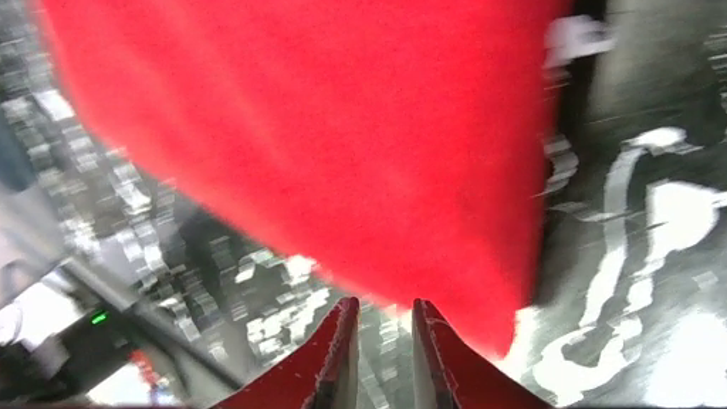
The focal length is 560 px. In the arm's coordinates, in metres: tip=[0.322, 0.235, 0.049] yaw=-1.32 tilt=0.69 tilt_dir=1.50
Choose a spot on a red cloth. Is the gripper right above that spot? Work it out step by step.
Red cloth: at (310, 56)
Where the gripper would land: (447, 250)
Gap right in the picture ≈ -0.047 m
Gap up in the picture ≈ 0.051 m
Picture right, in the arm's axes = (cos(yaw), sin(yaw)) = (cos(-1.32), sin(-1.32)) = (0.248, -0.969)
Picture up, in the arm's axes = (-sin(yaw), cos(yaw)) = (0.969, 0.248)
Move = gap right * picture right + gap up * picture up = -0.047 * (0.248, -0.969) + 0.051 * (0.969, 0.248) = (0.038, 0.058) m
Goal = tip + move = (0.322, 0.235) + (0.038, 0.058) = (0.360, 0.293) m
Length of the move = sqrt(0.038^2 + 0.058^2) = 0.069 m
Lined up (within 0.02 m)? 0.069 >= 0.02, so no
